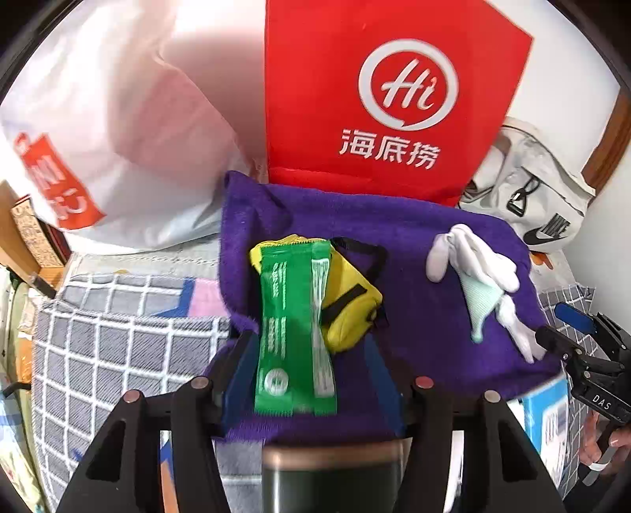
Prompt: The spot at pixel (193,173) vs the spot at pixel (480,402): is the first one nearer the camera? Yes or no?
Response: no

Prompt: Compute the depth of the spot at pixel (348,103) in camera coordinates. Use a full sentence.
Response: The distance from the camera to the spot at pixel (348,103) is 15.6 centimeters.

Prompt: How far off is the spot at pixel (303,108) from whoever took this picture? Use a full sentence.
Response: The distance from the camera to the spot at pixel (303,108) is 16.3 centimeters.

